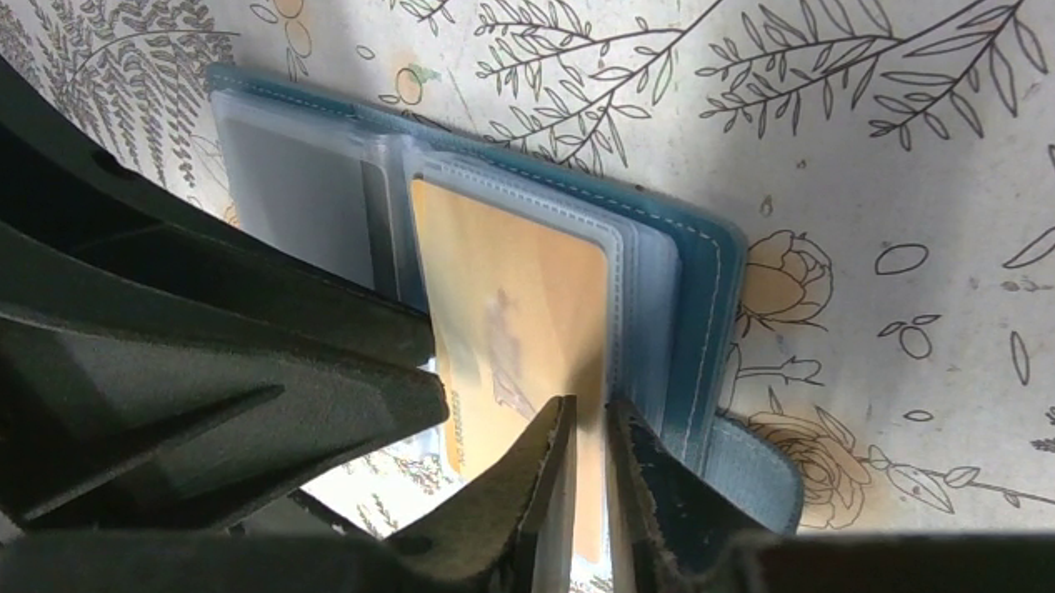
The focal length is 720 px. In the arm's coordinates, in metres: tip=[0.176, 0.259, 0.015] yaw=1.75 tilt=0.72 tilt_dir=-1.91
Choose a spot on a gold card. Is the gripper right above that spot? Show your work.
Gold card: at (515, 274)
Going straight down, the gripper lands at: (596, 406)
Offset right in the image ~ -0.020 m
Offset up in the image ~ 0.026 m
Image right, in the arm's axes = (cos(yaw), sin(yaw)) = (cos(1.75), sin(1.75)) = (-0.178, 0.984)
Image up, in the arm's axes = (-sin(yaw), cos(yaw)) = (-0.984, -0.178)
Move = offset right * image right + offset up * image up = -0.020 * (-0.178, 0.984) + 0.026 * (-0.984, -0.178) = (-0.022, -0.024) m
New position = tip + move = (0.176, 0.259) + (-0.022, -0.024) = (0.154, 0.235) m
Length of the move = sqrt((-0.022)**2 + (-0.024)**2) = 0.033 m
Lined up (within 0.02 m)? 0.033 >= 0.02, so no
